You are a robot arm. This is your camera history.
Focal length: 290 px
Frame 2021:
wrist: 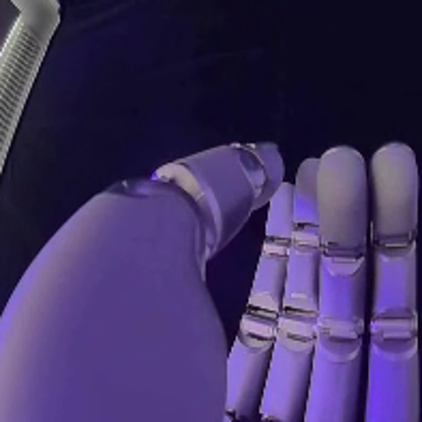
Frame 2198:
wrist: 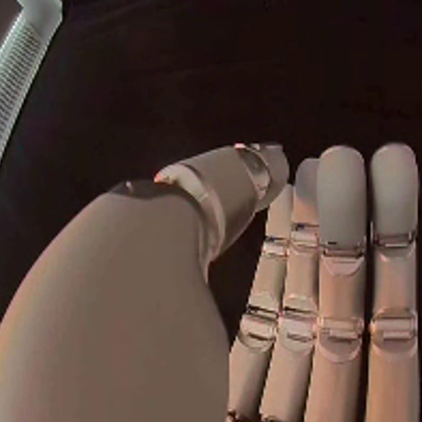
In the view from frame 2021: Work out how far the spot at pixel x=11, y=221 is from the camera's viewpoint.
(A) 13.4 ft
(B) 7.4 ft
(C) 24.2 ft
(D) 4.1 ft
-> D
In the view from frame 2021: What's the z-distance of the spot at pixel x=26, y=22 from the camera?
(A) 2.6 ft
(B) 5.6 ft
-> B
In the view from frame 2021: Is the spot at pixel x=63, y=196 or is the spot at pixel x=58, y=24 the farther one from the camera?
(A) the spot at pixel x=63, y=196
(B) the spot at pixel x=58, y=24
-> B
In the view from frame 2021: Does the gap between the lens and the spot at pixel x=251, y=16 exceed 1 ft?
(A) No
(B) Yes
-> B
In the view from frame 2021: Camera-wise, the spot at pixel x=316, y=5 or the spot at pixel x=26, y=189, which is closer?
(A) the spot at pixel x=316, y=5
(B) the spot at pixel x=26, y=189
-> A
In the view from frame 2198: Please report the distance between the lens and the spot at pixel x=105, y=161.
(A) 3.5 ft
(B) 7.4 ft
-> A
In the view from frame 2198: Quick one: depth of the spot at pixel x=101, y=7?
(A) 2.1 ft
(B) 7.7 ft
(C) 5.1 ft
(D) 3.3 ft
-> C
